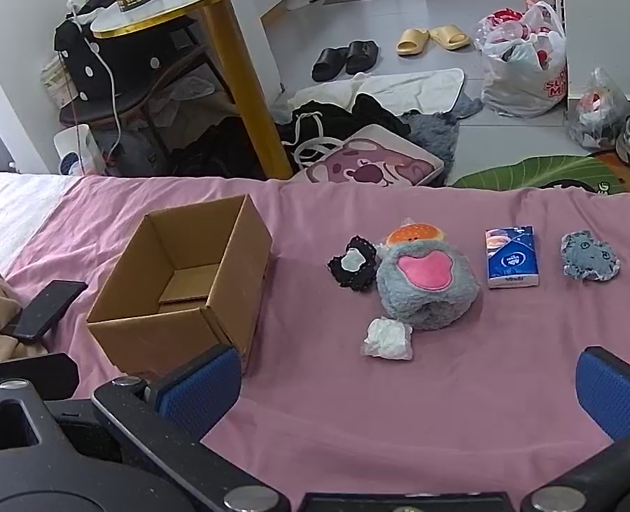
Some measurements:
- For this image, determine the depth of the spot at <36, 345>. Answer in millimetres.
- 648 mm
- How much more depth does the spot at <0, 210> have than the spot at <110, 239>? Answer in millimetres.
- 247 mm
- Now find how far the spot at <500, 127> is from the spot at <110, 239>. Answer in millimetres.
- 1170 mm
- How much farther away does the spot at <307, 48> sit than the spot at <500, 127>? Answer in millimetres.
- 906 mm
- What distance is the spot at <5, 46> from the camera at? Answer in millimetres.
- 1397 mm
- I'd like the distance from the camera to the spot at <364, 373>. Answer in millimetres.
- 488 mm
